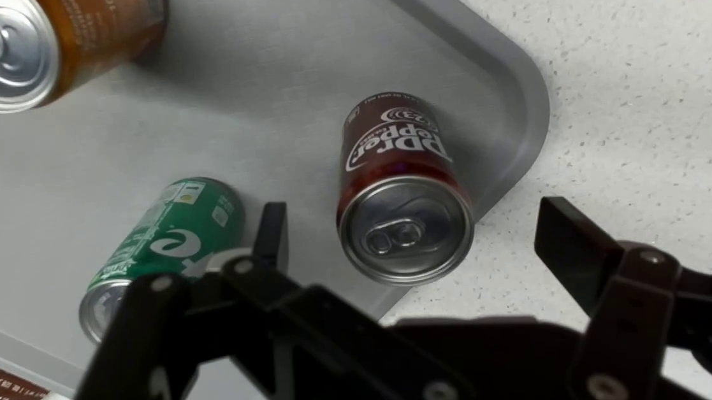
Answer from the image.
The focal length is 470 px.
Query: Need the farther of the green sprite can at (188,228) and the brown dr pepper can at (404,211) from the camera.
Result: the green sprite can
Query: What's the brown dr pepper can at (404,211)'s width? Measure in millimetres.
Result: 49 mm
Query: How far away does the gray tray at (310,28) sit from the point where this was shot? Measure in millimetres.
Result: 258 mm
